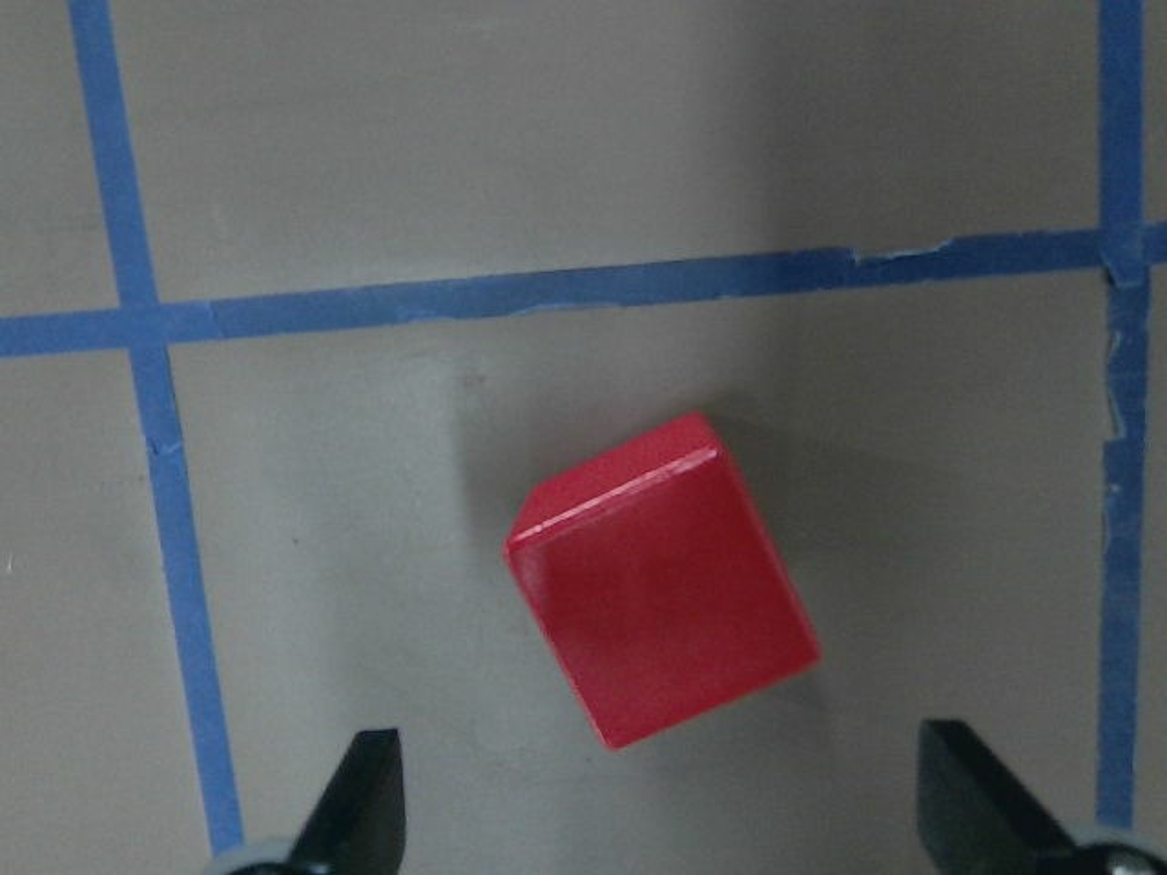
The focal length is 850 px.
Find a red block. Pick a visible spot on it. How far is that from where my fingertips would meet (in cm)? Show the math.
Where the fingertips would meet: pixel (653, 744), depth ≈ 16.0 cm
Red block: pixel (653, 582), depth ≈ 16.6 cm
Ahead = object depth - fingertip depth = 16.6 - 16.0 = 0.6 cm
Right of the fingertips ≈ 0.0 cm
Down from the fingertips ≈ -3.0 cm
Distance = √(ahead² + right² + down²) = √(0.6² + 0.0² + (-3.0)²) = 3.1 cm
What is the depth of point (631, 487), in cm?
16.5
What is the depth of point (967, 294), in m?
0.201
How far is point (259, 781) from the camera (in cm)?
23.2
